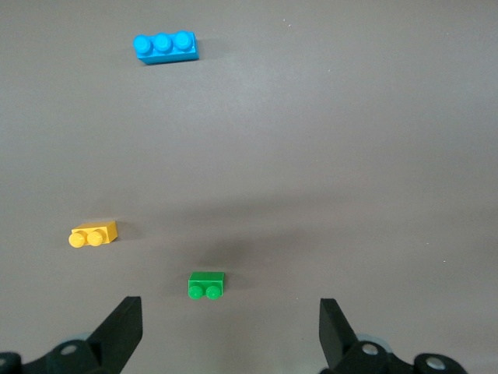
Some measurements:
### Direction in the image for moving the block @ [161, 48] to the green two-stud brick @ [205, 284]? Answer up or down.
Down.

### Should the gripper move to the right or to the left in order to pull away from the green two-stud brick @ [205, 284]?
Right.

### With the gripper held still, toward which side of the image should the block @ [161, 48] be moved to come in line with it?
Right.

### Quick check: if the gripper pushes 78 cm straight ahead, do the fingertips stop short of the green two-stud brick @ [205, 284]? Yes or no?
No.

